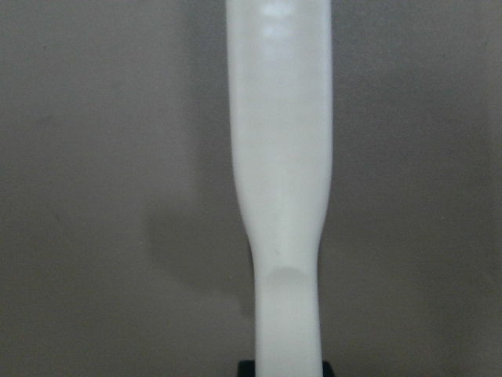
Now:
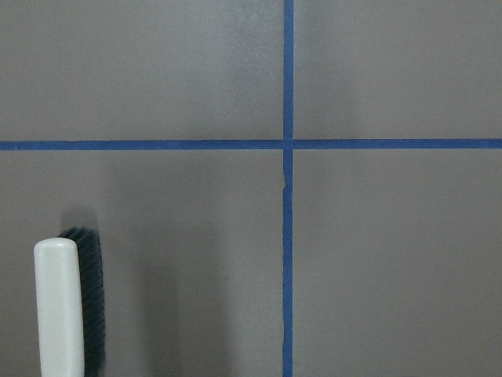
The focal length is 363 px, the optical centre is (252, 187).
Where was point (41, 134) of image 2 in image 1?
out of view
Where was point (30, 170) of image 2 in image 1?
out of view
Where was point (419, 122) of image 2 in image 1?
out of view
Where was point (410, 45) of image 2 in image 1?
out of view
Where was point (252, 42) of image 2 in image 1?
out of view
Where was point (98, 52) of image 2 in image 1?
out of view
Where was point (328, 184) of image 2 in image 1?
out of view
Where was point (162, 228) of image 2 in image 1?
out of view
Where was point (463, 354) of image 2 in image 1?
out of view
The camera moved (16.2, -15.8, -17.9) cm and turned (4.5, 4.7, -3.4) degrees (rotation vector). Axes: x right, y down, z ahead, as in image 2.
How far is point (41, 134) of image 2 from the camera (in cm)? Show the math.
Same point in image 1: out of view, so can't triangulate
Depth by eye ≈ 38.2 cm
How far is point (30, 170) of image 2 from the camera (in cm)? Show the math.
Same point in image 1: out of view, so can't triangulate
Depth by eye ≈ 38.2 cm
